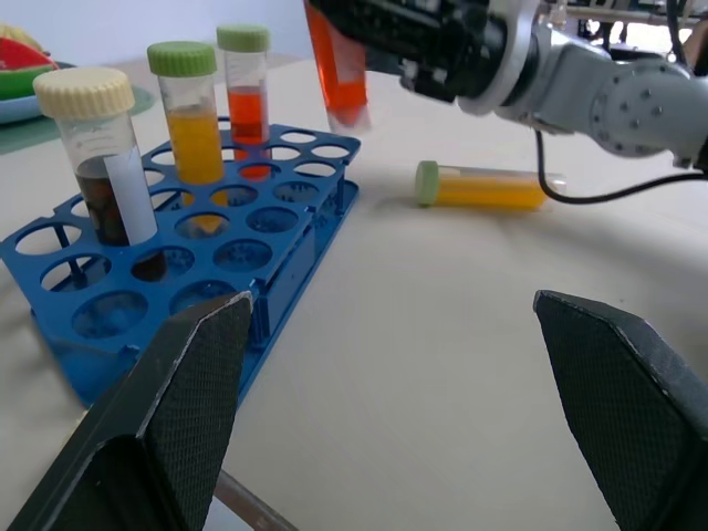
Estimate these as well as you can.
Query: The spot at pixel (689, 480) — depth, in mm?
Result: Around 59 millimetres.
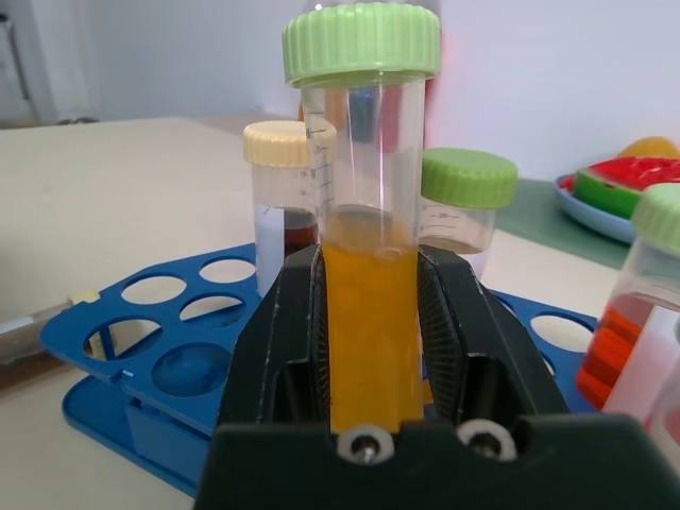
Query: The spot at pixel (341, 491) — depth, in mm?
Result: Around 50 millimetres.
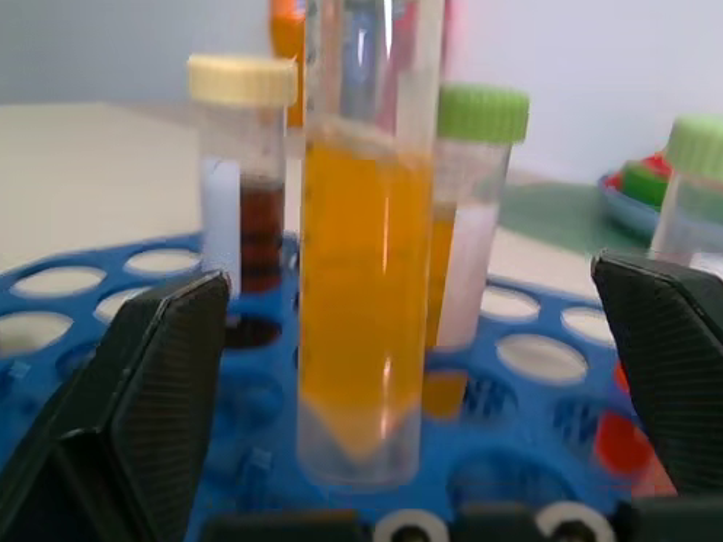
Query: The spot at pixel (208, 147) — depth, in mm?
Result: Around 177 millimetres.
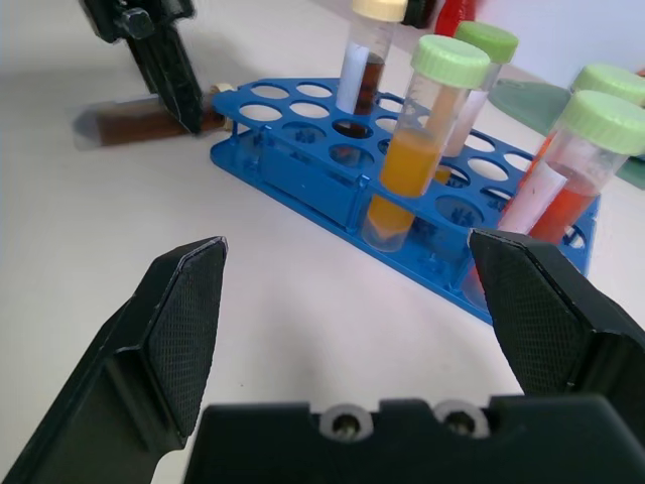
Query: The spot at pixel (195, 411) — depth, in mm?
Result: Around 77 millimetres.
